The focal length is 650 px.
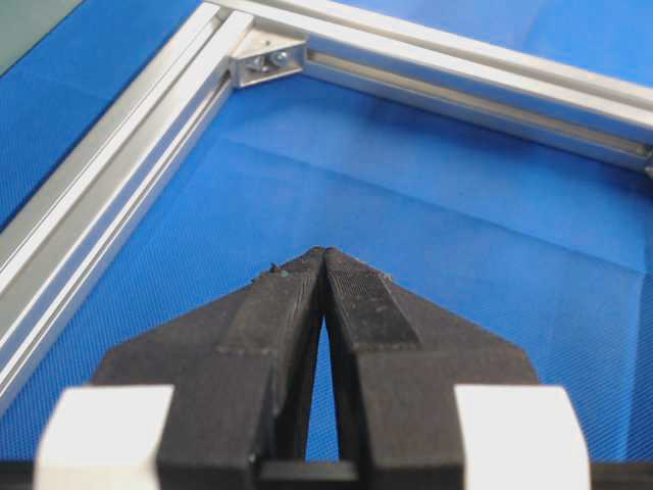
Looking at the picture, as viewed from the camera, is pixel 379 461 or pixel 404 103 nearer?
pixel 379 461

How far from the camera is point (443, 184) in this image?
305 millimetres

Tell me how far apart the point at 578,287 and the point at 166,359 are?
0.237m

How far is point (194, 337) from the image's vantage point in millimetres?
84

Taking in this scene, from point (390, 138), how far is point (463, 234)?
0.065 metres

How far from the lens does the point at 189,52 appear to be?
0.319m

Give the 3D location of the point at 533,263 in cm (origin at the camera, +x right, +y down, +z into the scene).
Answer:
(9.4, 1.0, 28.0)

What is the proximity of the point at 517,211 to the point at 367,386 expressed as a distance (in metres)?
0.244

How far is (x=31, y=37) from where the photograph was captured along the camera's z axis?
35.1 cm

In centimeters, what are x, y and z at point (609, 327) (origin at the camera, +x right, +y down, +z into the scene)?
(12.0, 3.5, 26.3)

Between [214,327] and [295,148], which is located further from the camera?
[295,148]

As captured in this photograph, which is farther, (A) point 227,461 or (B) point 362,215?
(B) point 362,215

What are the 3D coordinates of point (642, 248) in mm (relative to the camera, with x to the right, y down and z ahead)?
(146, 4, 289)

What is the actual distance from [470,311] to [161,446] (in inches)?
8.51

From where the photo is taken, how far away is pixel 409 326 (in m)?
0.089

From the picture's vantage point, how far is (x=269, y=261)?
273 millimetres

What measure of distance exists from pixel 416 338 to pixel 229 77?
26.9 cm

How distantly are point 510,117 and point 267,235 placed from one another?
134 mm

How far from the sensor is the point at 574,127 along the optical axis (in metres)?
0.314

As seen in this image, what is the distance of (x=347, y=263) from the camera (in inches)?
5.27

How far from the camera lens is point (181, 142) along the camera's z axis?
0.299m

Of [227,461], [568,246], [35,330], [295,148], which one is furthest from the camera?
[295,148]

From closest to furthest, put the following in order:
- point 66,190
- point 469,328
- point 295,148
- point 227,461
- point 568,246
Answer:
point 227,461
point 469,328
point 66,190
point 568,246
point 295,148
